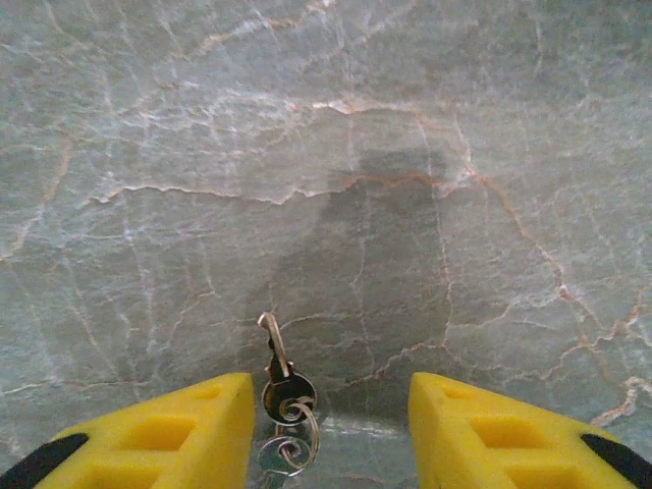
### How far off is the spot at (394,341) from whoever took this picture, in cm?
10.2

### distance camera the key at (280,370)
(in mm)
106

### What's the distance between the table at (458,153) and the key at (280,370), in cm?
7.1

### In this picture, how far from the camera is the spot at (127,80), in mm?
104

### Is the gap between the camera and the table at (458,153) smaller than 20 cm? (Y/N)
Y

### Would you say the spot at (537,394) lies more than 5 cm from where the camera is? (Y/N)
Y

